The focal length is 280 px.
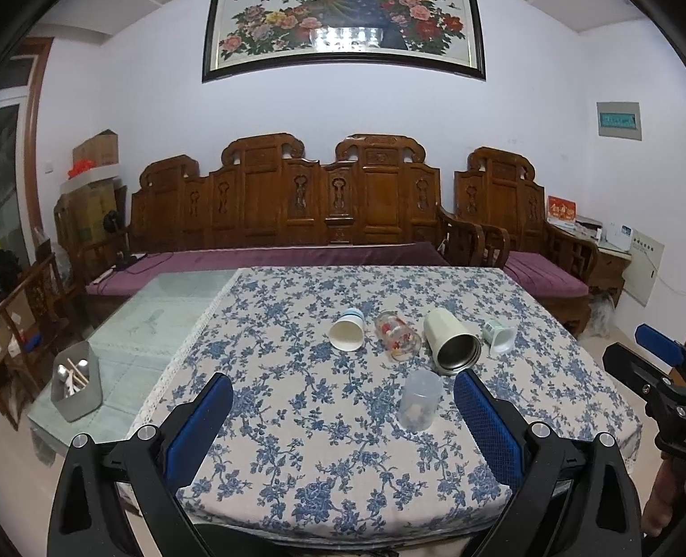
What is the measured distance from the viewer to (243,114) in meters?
1.420

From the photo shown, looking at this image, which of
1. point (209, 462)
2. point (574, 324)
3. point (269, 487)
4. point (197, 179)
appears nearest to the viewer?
point (269, 487)

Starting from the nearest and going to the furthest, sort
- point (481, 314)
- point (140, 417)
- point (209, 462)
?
1. point (209, 462)
2. point (140, 417)
3. point (481, 314)

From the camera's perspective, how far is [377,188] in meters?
1.532

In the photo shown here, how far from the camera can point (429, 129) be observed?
144.2cm

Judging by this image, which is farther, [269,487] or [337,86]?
[337,86]

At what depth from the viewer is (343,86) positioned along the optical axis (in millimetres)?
1359

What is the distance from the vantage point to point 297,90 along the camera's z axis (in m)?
1.371

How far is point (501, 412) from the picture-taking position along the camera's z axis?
7.5 cm

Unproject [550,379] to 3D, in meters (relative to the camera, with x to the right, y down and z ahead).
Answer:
(0.432, 0.201, 0.421)

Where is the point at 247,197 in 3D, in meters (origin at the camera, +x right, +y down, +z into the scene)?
(-0.574, -0.495, 1.551)

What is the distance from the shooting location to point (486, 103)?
1340 mm

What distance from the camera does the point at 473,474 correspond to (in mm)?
276

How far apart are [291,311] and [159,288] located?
55.4 cm

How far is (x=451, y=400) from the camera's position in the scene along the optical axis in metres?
0.412

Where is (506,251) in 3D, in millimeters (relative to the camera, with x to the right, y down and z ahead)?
(688, -126, 1012)

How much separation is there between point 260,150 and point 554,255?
195.8cm

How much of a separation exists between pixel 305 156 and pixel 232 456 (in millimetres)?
1567

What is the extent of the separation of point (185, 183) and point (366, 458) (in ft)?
6.047

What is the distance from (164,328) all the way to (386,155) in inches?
55.96

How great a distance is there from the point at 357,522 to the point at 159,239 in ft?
6.432

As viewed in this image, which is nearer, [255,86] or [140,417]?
[140,417]

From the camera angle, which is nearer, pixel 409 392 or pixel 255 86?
pixel 409 392
